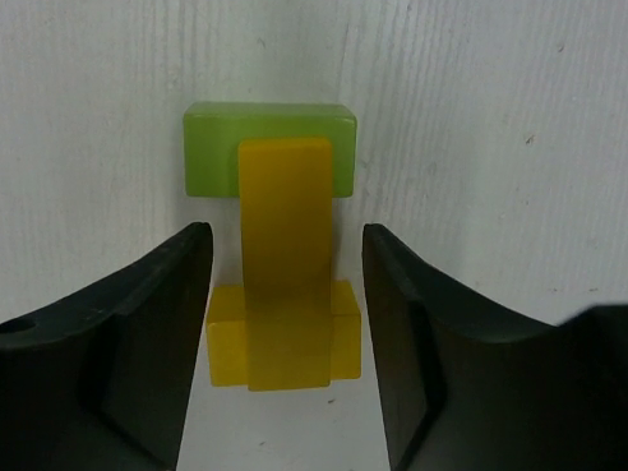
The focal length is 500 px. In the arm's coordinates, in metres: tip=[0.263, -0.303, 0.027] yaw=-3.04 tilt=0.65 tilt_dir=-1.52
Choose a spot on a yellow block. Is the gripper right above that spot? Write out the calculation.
Yellow block: at (285, 174)
Going straight down, the gripper lands at: (281, 261)
Error right in the image ≈ 0.001 m
Error up in the image ≈ 0.027 m
Image right, in the arm's axes = (cos(yaw), sin(yaw)) = (cos(-3.04), sin(-3.04)) = (-0.995, -0.101)
Image up, in the arm's axes = (-sin(yaw), cos(yaw)) = (0.101, -0.995)
Move = error right * image right + error up * image up = 0.001 * (-0.995, -0.101) + 0.027 * (0.101, -0.995) = (0.002, -0.027) m
Target = tip + move = (0.263, -0.303) + (0.002, -0.027) = (0.265, -0.330) m
Length of the move = sqrt(0.002^2 + (-0.027)^2) = 0.027 m
Lined up (within 0.02 m)? 0.027 >= 0.02, so no
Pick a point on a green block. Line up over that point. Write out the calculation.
Green block: at (217, 127)
Going straight down, the gripper lands at: (281, 261)
Error right in the image ≈ -0.018 m
Error up in the image ≈ 0.040 m
Image right, in the arm's axes = (cos(yaw), sin(yaw)) = (cos(-3.04), sin(-3.04)) = (-0.995, -0.101)
Image up, in the arm's axes = (-sin(yaw), cos(yaw)) = (0.101, -0.995)
Move = error right * image right + error up * image up = -0.018 * (-0.995, -0.101) + 0.040 * (0.101, -0.995) = (0.022, -0.038) m
Target = tip + move = (0.263, -0.303) + (0.022, -0.038) = (0.285, -0.341) m
Length of the move = sqrt(0.022^2 + (-0.038)^2) = 0.044 m
Lined up already (within 0.02 m)? 0.044 >= 0.02, so no
